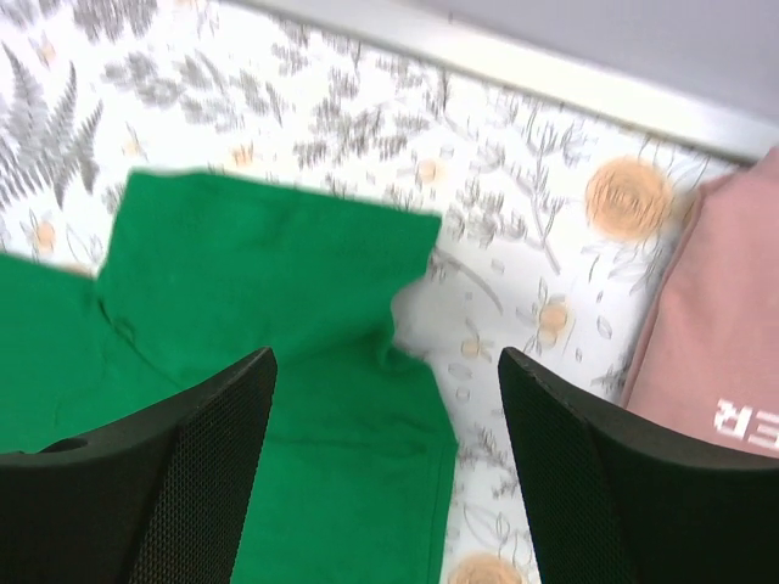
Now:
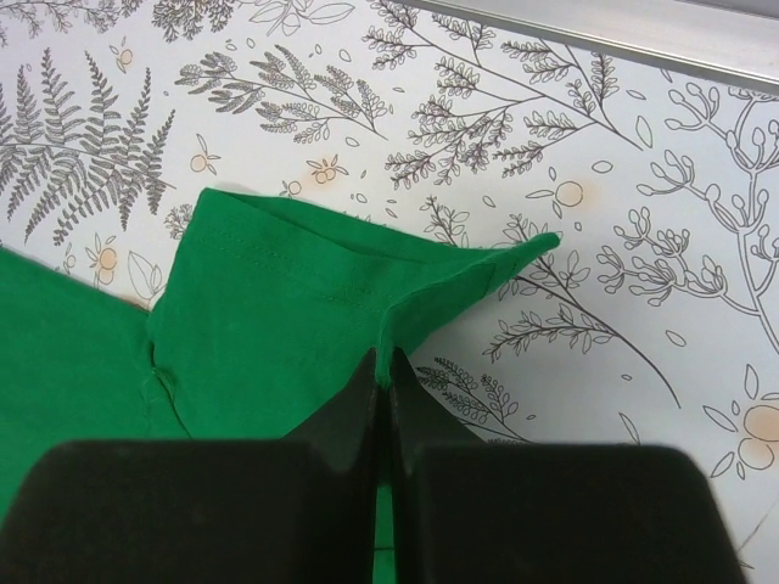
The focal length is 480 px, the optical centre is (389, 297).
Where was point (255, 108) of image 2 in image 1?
[178, 102]
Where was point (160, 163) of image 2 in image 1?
[91, 147]
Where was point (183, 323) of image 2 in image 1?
[127, 282]
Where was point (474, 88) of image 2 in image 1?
[356, 94]
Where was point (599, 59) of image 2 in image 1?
[442, 75]
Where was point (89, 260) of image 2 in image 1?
[25, 236]
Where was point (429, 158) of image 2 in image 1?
[325, 146]
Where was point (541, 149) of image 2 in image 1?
[405, 139]
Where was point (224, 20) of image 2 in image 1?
[145, 28]
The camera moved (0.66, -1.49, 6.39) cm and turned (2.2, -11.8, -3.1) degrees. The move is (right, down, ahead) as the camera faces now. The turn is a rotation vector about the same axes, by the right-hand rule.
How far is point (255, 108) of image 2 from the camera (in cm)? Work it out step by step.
Same point in image 1: (178, 102)
Lens distortion: small
Corrected for the turn = (178, 102) rotated by (-2.2, 11.8, 3.1) degrees = (299, 127)
Parallax in x = 299 − 255 = 44 px
Pixels from centre = 299 − 389 = -90 px
Depth = (focal length × move right − pixels from centre × move ahead) ÷ parallax = (480 × 0.66 − (-90) × 6.39) ÷ 44 = (316.8 − (-575.1)) ÷ 44 = 891.9 ÷ 44 = 20.3 cm
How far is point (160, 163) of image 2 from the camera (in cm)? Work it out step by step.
Same point in image 1: (91, 147)
Lens distortion: small
Corrected for the turn = (91, 147) rotated by (-2.2, 11.8, 3.1) degrees = (223, 168)
Parallax in x = 223 − 160 = 63 px
Pixels from centre = 223 − 389 = -166 px
Depth = (focal length × move right − pixels from centre × move ahead) ÷ parallax = (480 × 0.66 − (-166) × 6.39) ÷ 63 = (316.8 − (-1060.74)) ÷ 63 = 1377.54 ÷ 63 = 21.9 cm
